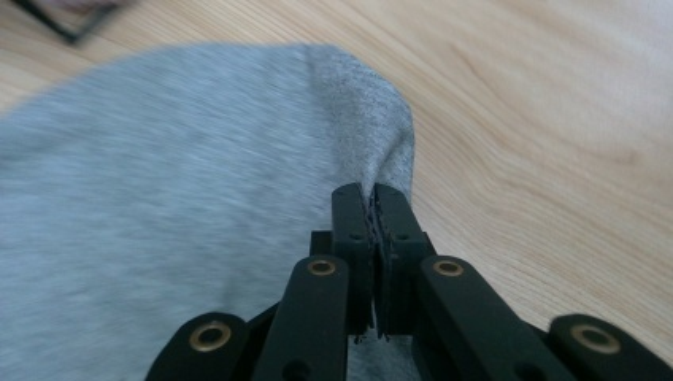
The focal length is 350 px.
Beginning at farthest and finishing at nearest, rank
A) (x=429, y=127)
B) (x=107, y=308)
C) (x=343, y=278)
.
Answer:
(x=429, y=127)
(x=107, y=308)
(x=343, y=278)

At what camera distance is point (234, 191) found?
0.130 meters

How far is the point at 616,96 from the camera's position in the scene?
0.166 metres

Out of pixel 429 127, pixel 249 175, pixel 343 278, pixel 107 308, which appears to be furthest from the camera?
pixel 429 127

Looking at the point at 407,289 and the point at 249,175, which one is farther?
the point at 249,175

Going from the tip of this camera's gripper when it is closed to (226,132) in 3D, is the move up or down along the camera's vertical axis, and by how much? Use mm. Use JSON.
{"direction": "up", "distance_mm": 30}

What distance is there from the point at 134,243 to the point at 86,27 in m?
0.120

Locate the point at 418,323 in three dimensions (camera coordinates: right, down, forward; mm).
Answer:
(18, 29, 74)

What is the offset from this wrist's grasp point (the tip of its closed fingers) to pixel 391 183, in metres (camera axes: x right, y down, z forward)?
(0.011, -0.009, 0.014)

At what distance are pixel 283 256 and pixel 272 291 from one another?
1.3cm

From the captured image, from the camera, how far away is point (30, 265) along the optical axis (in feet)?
0.356

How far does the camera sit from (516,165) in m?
0.154

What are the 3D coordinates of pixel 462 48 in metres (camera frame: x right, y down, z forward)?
(0.063, -0.070, 0.170)

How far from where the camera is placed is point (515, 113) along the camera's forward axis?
161 millimetres

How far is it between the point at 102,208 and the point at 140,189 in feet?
0.045

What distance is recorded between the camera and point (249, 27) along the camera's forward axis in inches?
6.69

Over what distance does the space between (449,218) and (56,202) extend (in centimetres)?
14.7

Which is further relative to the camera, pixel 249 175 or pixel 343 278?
pixel 249 175

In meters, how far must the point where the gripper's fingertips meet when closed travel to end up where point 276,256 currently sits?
0.035

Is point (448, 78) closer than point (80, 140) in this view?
No

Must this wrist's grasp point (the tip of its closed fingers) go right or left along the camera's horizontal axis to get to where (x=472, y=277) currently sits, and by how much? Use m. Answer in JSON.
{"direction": "right", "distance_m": 0.018}

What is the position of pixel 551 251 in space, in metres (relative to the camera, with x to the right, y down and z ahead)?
(0.090, 0.026, 0.143)

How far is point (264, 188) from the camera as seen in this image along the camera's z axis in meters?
0.131

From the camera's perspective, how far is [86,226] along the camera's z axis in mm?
117

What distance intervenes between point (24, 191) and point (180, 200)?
0.050m

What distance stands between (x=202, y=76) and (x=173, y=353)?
0.123 metres

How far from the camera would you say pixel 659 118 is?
0.164 meters
